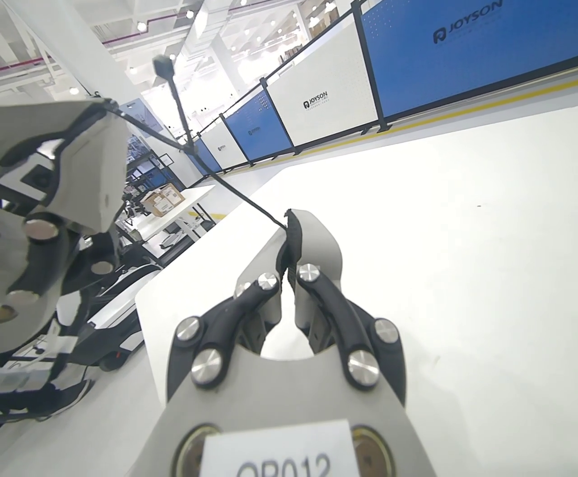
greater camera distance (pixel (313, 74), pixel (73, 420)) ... pixel (313, 74)
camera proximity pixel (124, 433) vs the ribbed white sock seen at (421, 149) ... not in this picture
